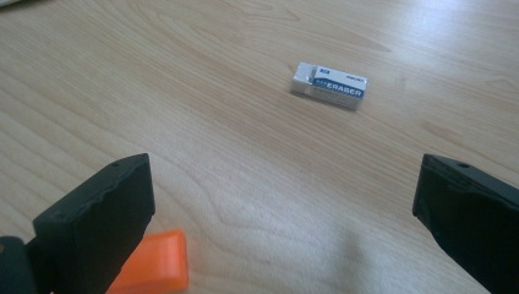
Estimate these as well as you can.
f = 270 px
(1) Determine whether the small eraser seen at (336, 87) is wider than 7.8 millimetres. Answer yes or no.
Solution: Yes.
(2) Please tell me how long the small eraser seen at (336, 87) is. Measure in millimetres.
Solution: About 42 millimetres.
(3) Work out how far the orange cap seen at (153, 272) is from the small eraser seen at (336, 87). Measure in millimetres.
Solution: About 133 millimetres.
